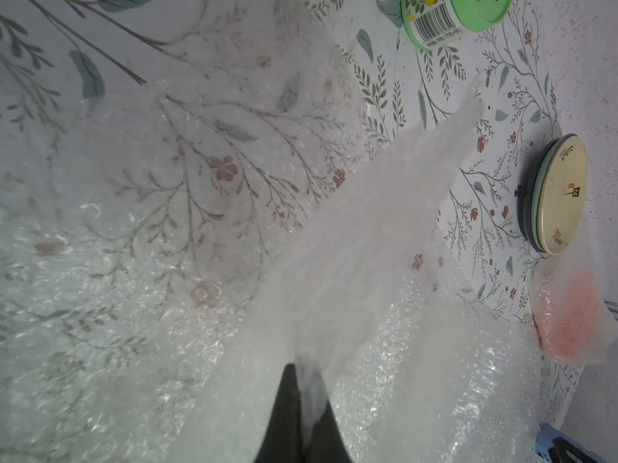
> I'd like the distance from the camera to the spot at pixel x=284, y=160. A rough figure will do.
~17 cm
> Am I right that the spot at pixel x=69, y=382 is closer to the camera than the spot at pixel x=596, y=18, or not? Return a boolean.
true
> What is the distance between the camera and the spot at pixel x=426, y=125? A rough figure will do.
~23 cm
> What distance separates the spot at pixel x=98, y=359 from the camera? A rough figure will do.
~14 cm
